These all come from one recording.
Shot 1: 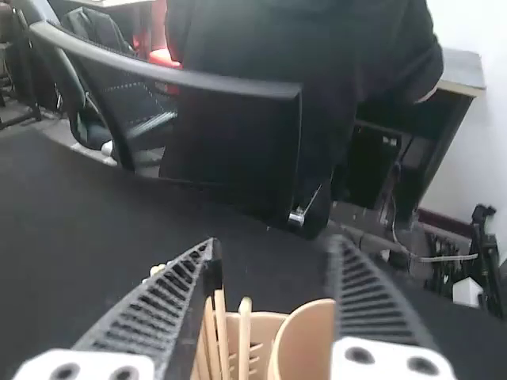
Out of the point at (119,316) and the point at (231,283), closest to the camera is the point at (119,316).
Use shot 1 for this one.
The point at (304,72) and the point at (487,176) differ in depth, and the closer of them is the point at (304,72).
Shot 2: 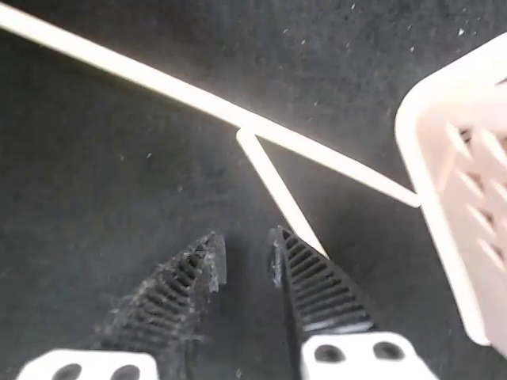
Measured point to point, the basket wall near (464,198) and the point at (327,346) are 9 cm apart.
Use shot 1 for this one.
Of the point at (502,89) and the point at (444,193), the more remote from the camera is the point at (444,193).
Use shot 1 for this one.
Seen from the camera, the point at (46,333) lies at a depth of 35 cm.
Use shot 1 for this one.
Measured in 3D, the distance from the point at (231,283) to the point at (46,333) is 19 cm.
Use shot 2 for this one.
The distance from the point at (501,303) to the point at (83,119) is 17 cm.
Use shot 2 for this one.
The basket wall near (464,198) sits 14 cm from the camera.
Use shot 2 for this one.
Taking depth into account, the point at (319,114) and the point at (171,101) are 6 cm apart.
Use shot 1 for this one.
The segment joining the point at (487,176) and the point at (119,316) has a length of 167 cm.
